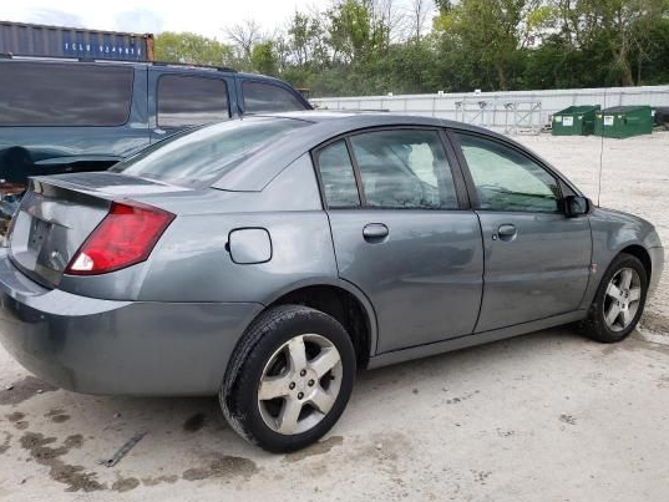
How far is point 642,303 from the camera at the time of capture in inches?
190

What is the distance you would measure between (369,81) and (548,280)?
58.8m

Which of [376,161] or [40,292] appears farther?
[376,161]

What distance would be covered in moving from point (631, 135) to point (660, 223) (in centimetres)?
1825

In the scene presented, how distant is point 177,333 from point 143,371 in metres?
0.21

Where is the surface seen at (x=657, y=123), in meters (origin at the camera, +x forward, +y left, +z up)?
(27.44, -13.01, 5.12)

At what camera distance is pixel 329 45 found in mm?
68116

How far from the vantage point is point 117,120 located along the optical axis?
6.31 metres

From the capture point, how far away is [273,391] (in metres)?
2.97

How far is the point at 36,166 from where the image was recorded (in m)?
5.86

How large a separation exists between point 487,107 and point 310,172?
32171 mm

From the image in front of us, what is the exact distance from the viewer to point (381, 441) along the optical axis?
10.6 feet

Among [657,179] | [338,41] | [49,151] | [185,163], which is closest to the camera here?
[185,163]

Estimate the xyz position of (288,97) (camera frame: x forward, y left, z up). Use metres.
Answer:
(7.50, 0.51, 1.69)

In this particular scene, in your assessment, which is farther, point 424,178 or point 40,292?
point 424,178

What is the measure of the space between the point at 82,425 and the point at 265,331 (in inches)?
45.7

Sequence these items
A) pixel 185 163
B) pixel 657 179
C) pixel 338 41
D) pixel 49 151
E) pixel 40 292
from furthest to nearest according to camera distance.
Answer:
pixel 338 41
pixel 657 179
pixel 49 151
pixel 185 163
pixel 40 292

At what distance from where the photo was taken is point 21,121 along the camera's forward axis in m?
5.81

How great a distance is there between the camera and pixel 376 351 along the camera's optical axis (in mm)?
3427

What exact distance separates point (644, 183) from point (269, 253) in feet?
38.7

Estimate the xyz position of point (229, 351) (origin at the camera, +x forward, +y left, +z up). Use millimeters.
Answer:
(2857, 444, -429)

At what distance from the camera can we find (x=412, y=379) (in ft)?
13.1

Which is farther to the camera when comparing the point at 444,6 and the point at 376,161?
the point at 444,6
